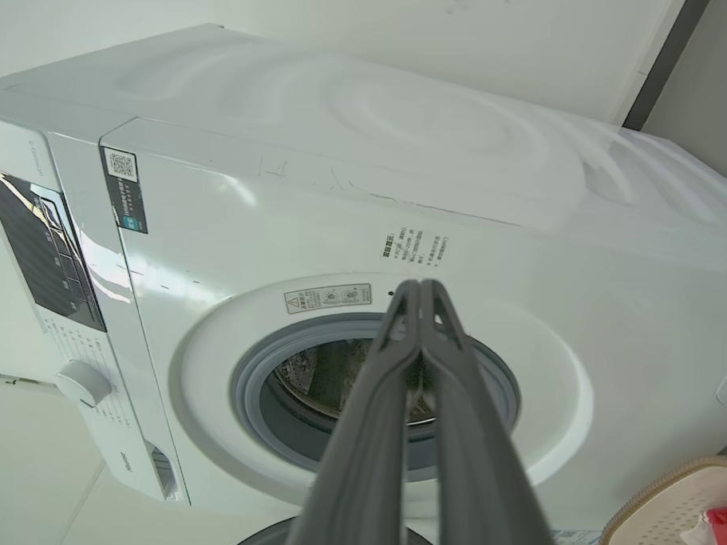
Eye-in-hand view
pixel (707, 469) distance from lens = 36.6 cm
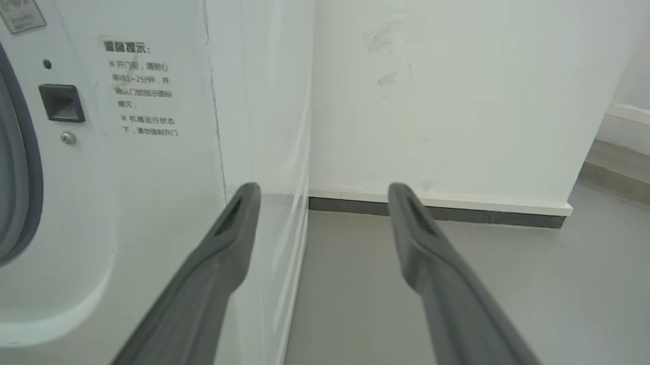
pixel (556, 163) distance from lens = 80.7 cm
